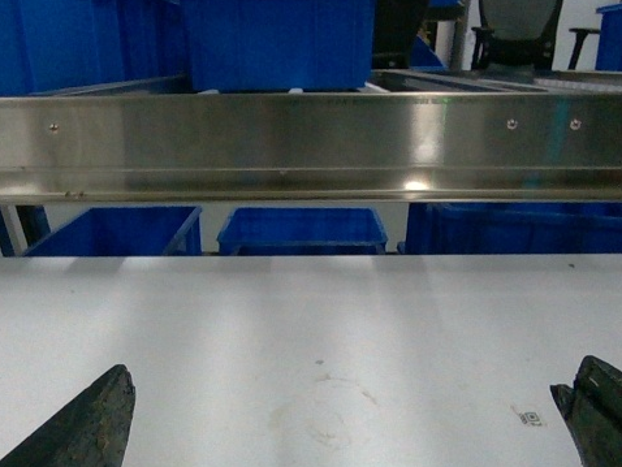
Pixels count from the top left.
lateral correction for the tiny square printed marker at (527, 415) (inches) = 5.8 right
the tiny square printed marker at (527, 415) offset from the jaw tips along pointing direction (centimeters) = 19.1
